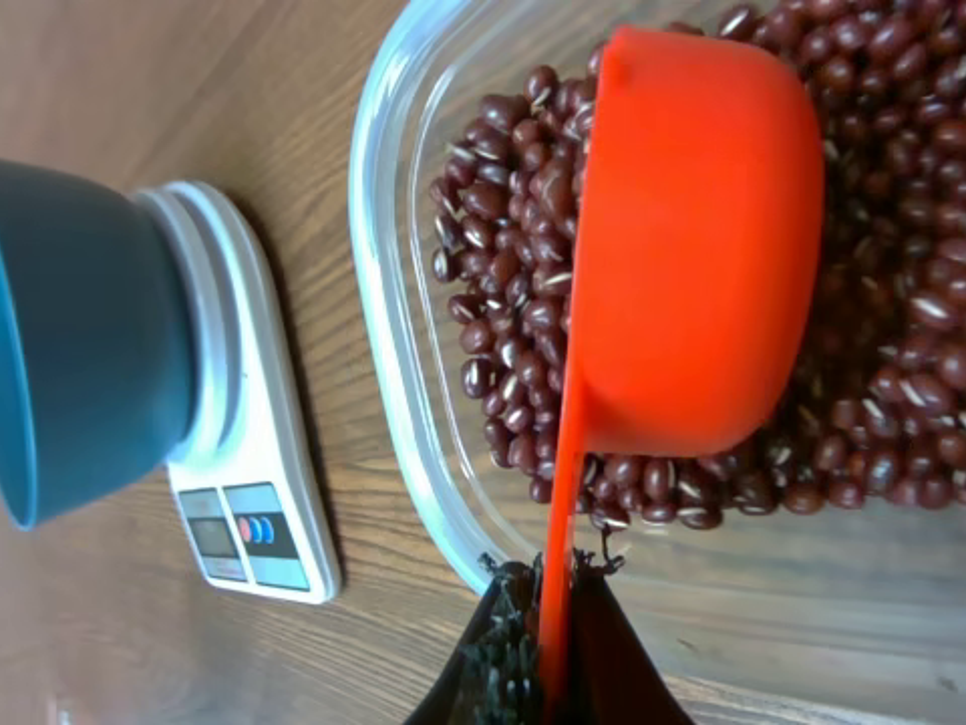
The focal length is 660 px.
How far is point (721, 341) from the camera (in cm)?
8.6
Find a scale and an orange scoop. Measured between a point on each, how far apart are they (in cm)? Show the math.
Scale: at (242, 482), depth ≈ 32.1 cm
Orange scoop: at (699, 234), depth ≈ 8.5 cm
Difference in the image plane ≈ 19.3 cm
Depth difference = 32.1 - 8.5 = 23.6 cm
Distance = sqrt(difference in the image plane^2 + depth difference^2) = sqrt(19.3^2 + 23.6^2) = 30.5 cm
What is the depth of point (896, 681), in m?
0.15
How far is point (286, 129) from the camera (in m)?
0.29
